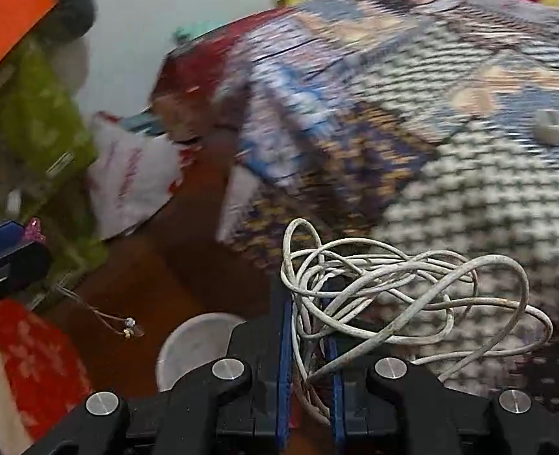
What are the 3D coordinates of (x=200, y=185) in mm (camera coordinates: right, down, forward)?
(-221, -116, 1101)

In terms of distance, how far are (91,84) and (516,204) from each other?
117.2 centimetres

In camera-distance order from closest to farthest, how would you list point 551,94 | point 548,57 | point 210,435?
point 210,435 < point 551,94 < point 548,57

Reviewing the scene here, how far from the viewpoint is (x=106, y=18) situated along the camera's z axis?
970 mm

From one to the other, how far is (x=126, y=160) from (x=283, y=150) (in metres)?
0.64

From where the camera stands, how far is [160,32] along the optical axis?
1099 mm

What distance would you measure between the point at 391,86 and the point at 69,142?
58.6cm

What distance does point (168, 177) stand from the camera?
105.7 cm

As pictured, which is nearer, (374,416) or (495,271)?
(374,416)

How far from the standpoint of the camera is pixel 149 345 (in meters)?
0.85

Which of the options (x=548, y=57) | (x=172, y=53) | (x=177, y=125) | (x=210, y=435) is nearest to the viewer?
(x=210, y=435)

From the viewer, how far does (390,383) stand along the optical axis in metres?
0.08

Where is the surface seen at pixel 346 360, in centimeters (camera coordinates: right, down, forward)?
(1.5, 3.1, 9.0)

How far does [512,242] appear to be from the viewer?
32.0 cm

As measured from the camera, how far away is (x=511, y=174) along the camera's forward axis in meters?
0.34

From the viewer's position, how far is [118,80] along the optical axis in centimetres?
112.1

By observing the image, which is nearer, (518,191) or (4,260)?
(4,260)

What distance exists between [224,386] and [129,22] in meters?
1.22

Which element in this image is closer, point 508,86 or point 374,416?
point 374,416

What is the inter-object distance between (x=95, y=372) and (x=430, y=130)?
0.87 meters

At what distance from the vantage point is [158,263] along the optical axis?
0.98 m

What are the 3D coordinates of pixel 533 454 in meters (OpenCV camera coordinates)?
(0.043, 0.041, 0.051)

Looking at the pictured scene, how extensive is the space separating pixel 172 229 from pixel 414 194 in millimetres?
774
